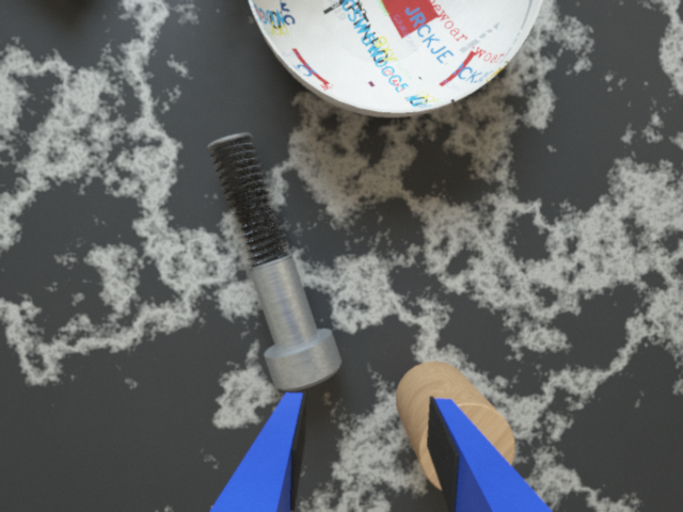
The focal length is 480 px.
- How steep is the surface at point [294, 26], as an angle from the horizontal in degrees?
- 38°.
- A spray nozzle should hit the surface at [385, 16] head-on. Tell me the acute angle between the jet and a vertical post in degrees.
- 0°.
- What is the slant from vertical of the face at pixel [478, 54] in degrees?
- 39°.
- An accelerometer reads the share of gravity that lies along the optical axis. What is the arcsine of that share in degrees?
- 84°.
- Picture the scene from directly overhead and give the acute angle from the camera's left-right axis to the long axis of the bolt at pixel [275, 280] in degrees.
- 72°.
